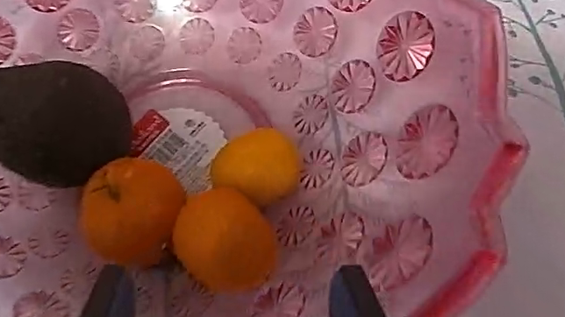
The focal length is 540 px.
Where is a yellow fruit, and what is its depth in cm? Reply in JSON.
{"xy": [255, 162], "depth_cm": 20.5}
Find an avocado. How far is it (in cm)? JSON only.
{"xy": [51, 123], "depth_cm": 20.9}
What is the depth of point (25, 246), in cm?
22.5
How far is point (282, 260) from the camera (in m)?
0.203
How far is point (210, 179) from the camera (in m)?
0.214
